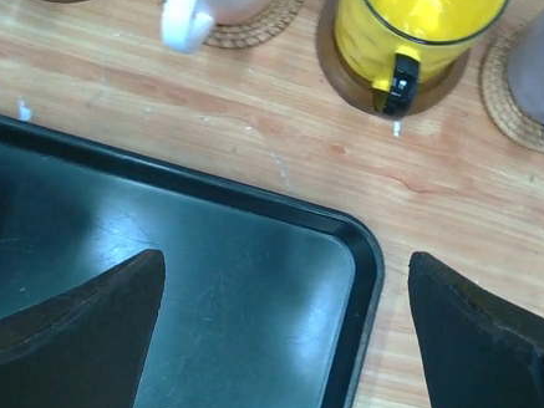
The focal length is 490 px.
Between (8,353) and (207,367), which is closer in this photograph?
(8,353)

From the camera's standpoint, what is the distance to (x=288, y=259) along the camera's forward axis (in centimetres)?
32.6

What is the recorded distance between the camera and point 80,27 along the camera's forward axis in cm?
33.8

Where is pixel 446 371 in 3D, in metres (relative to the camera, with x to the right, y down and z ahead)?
(0.041, 0.039, 0.110)

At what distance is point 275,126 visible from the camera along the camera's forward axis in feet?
1.10

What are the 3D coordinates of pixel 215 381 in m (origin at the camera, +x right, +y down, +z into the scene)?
(-0.036, 0.116, 0.319)

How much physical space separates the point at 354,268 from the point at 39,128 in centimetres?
21.8

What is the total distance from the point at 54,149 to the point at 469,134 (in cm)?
28.2

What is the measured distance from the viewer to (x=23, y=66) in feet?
1.10

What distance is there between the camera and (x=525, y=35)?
11.95 inches

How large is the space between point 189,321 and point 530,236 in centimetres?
24.4

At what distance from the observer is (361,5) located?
0.817ft

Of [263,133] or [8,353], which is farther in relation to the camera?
[263,133]

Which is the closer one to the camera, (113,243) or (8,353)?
(8,353)

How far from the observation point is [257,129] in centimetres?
33.4

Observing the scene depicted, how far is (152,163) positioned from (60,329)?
22.4 cm

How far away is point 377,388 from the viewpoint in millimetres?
321

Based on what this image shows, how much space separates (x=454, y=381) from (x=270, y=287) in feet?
0.74

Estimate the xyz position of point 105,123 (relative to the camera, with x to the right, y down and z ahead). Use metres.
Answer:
(-0.112, -0.054, 0.333)

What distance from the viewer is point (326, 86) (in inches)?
13.31

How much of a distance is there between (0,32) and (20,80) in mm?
36
